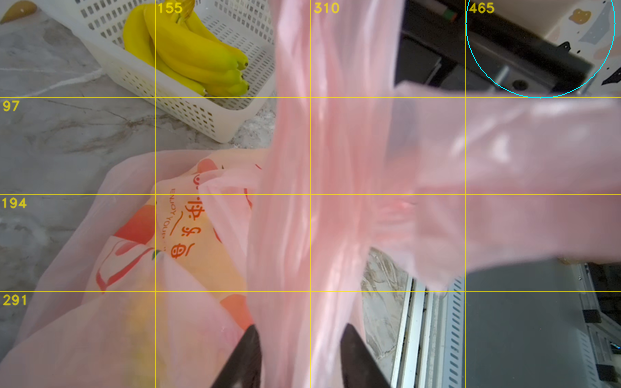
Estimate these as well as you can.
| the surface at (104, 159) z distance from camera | 296 mm. |
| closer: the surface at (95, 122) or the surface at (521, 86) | The surface at (521, 86). |
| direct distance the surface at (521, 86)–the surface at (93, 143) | 429 mm. |
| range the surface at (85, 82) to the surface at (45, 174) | 148 mm. |
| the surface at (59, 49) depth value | 337 mm. |
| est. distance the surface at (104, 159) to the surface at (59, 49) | 190 mm. |
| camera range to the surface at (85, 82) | 330 mm. |
